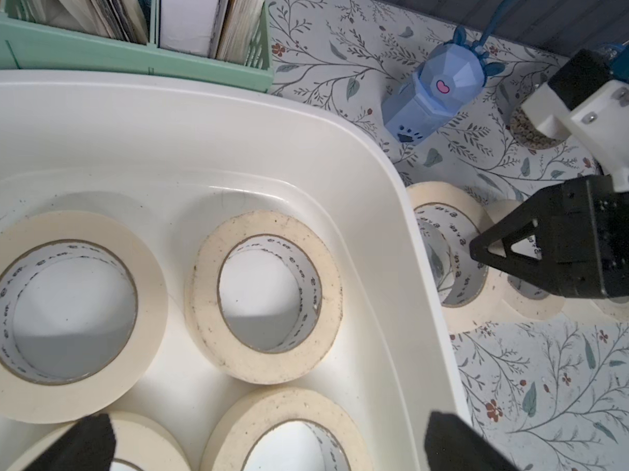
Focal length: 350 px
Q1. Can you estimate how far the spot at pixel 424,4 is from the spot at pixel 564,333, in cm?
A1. About 43.5 cm

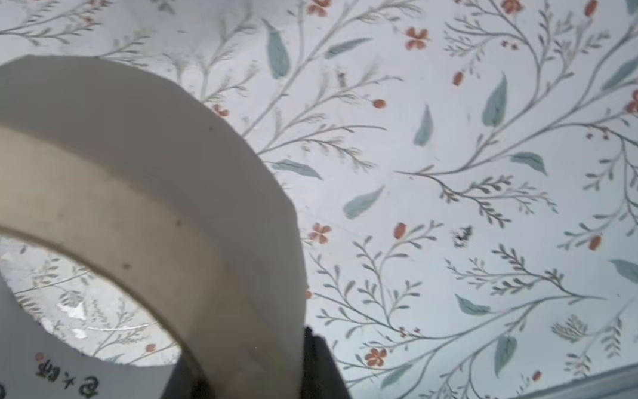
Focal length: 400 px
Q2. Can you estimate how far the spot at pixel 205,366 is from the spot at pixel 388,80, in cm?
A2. About 21.3 cm

